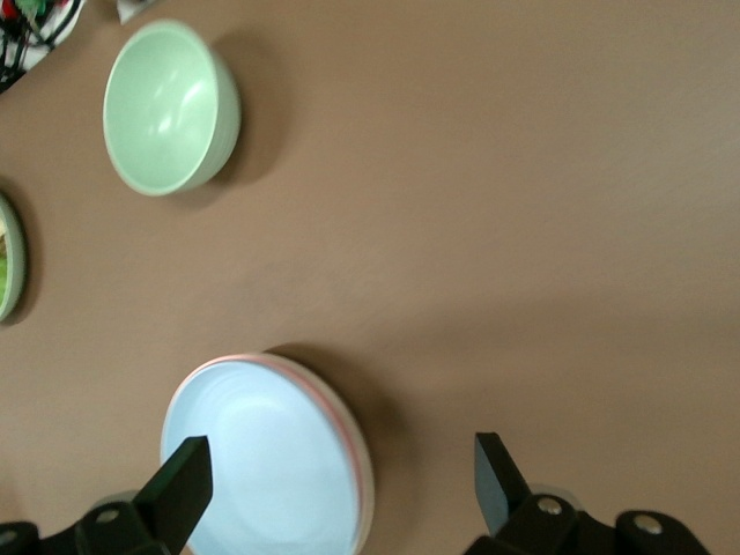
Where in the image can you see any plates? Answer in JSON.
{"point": [260, 461]}

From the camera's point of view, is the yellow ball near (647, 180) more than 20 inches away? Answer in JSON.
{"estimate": null}

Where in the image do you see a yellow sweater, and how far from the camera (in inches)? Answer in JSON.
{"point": null, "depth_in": null}

